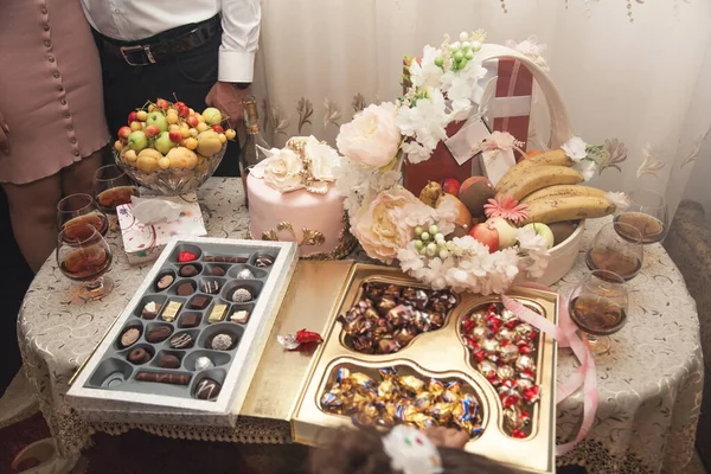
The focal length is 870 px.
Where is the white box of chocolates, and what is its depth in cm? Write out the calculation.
Position in the image: (189, 335)
Edge pixels: (87, 418), (293, 243)
Size in the image = sqrt((293 - 87)**2 + (418 - 243)**2) = 270 px
Real size ~ 39.7 cm
Depth = focal length * real size / size in the image = 870 * 39.7 / 270 = 127.9 cm
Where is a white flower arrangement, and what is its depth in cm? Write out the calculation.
Position in the image: (398, 206)
Edge pixels: (410, 62), (453, 289)
Size in the image = sqrt((453 - 410)**2 + (289 - 62)**2) = 231 px
Real size ~ 34.8 cm
Depth = focal length * real size / size in the image = 870 * 34.8 / 231 = 131.1 cm
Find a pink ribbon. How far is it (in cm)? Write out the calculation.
Position in the image: (577, 350)
Edge pixels: (533, 282), (591, 426)
Size in the image = sqrt((591 - 533)**2 + (426 - 282)**2) = 155 px
Real size ~ 22.2 cm
Depth = focal length * real size / size in the image = 870 * 22.2 / 155 = 124.6 cm
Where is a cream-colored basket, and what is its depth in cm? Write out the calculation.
Position in the image: (556, 141)
Edge pixels: (525, 56), (570, 267)
Size in the image = sqrt((570 - 525)**2 + (267 - 56)**2) = 216 px
Real size ~ 34.4 cm
Depth = focal length * real size / size in the image = 870 * 34.4 / 216 = 138.6 cm
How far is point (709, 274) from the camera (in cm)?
163.4
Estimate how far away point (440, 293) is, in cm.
133.4
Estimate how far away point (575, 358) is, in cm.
125.8
